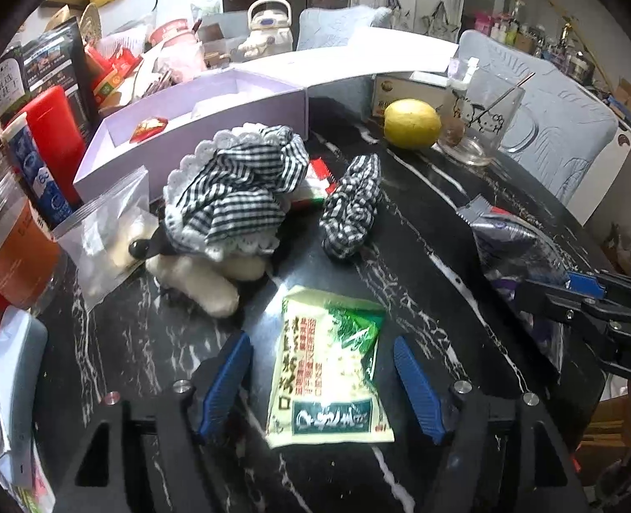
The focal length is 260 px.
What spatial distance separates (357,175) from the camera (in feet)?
0.539

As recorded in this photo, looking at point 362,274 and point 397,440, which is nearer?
point 397,440

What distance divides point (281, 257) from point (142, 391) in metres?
0.116

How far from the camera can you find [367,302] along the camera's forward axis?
0.134 metres

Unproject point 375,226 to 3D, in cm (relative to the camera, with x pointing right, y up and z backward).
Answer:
(4.1, 2.1, -17.2)

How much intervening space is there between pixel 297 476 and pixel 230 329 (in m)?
0.083

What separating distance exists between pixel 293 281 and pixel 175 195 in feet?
0.260

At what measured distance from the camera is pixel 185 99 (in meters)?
0.303

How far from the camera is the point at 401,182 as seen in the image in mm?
206

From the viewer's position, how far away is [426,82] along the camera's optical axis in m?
0.242

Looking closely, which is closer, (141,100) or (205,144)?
(205,144)

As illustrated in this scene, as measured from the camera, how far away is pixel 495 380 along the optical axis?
0.105 m

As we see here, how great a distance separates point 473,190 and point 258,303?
0.215 metres

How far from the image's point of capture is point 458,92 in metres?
0.185

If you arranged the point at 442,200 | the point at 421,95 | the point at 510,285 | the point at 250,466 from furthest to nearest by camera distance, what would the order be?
the point at 421,95
the point at 442,200
the point at 510,285
the point at 250,466

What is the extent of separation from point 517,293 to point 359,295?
96 millimetres

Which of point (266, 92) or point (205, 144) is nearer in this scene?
point (205, 144)

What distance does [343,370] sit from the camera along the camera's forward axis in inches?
4.26

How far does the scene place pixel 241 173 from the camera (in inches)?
4.81

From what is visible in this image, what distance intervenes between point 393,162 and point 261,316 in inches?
7.26

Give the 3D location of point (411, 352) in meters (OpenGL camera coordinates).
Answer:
(0.040, -0.040, -0.095)

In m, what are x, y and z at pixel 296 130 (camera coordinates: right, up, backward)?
(-0.019, 0.124, -0.232)

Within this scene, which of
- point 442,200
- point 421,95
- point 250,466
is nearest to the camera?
point 250,466
